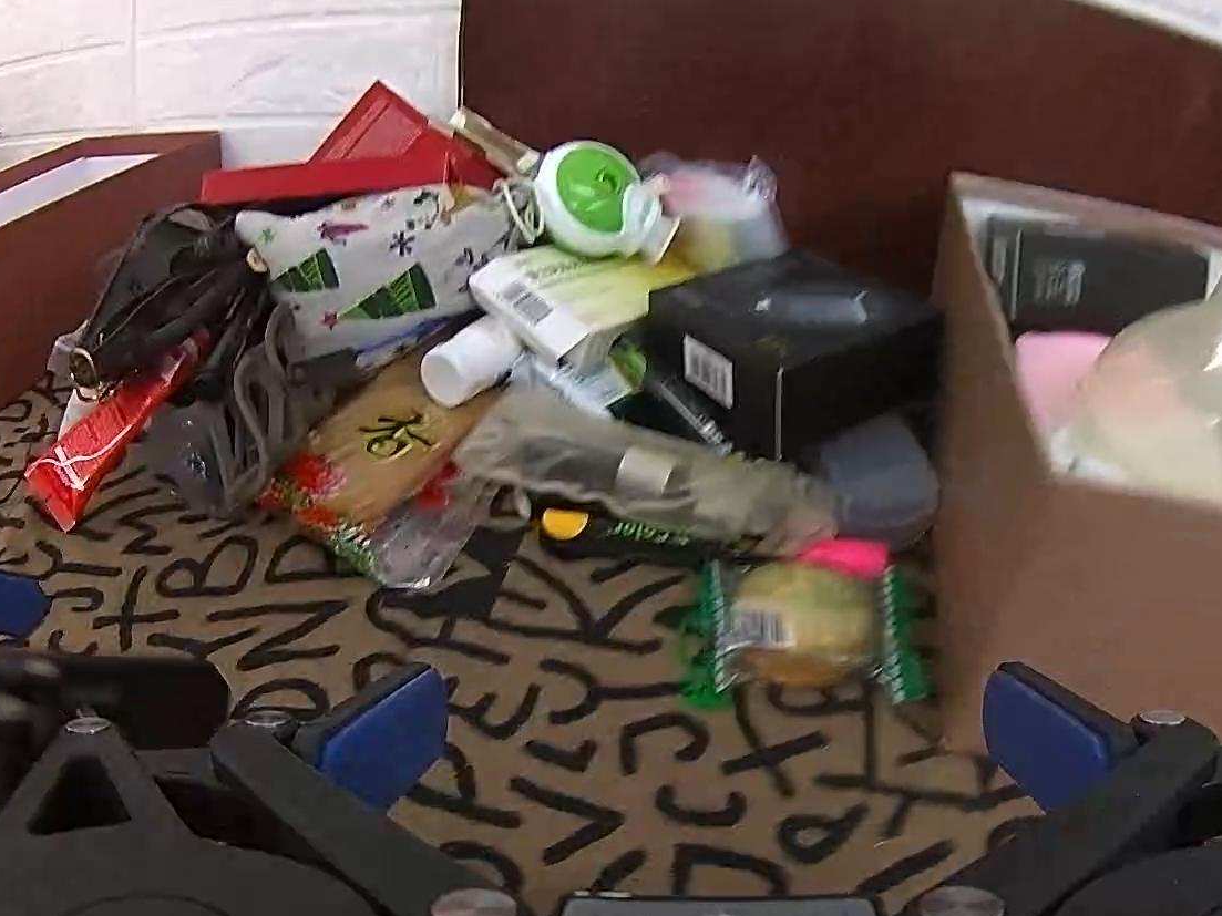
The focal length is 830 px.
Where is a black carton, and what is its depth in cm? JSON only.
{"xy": [798, 349], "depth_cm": 33.6}
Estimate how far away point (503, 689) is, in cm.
26.5
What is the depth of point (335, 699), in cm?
25.1
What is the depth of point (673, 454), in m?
0.336
